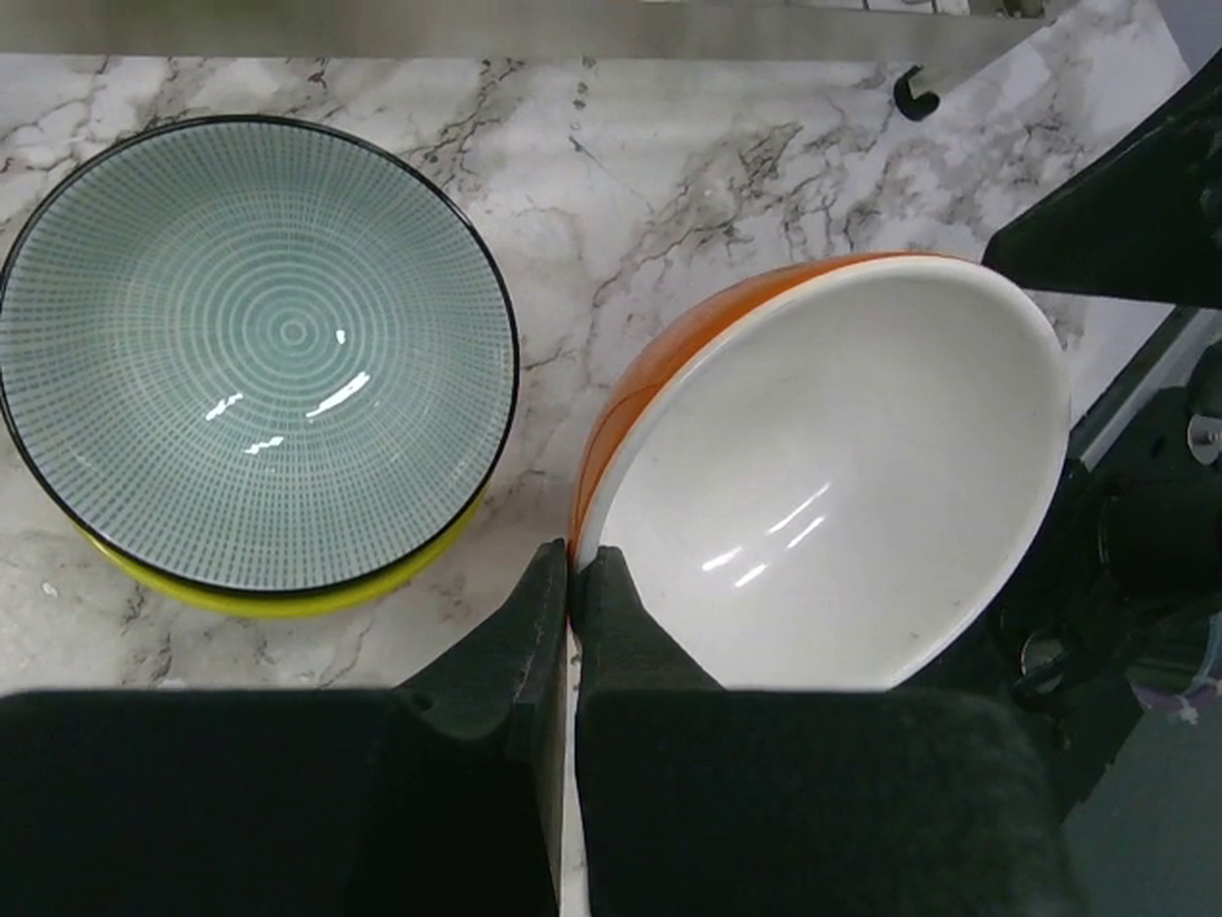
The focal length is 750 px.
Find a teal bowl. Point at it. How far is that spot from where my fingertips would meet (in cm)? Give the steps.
Where the fingertips would meet: at (583, 563), depth ≈ 14.9 cm
Teal bowl: at (260, 335), depth ≈ 21.0 cm
Forward = object depth − fingertip depth = 21.0 − 14.9 = 6.1 cm
Right of the fingertips ≈ -9.4 cm
Down from the fingertips ≈ -5.6 cm
Total distance = √(forward² + right² + down²) = √(6.1² + (-9.4)² + (-5.6)²) = 12.5 cm
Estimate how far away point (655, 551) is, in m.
0.178
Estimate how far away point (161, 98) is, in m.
0.232
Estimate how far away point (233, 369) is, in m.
0.208
